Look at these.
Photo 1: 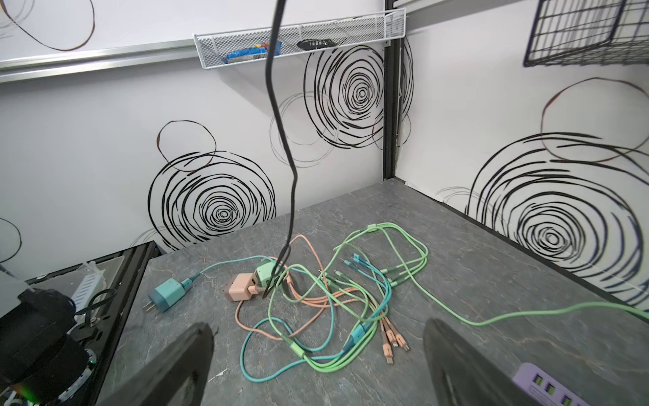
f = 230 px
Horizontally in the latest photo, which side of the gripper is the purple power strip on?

right

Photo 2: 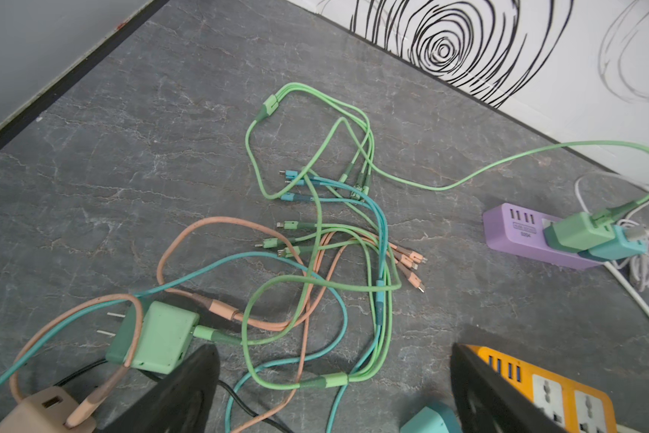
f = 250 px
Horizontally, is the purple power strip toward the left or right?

right

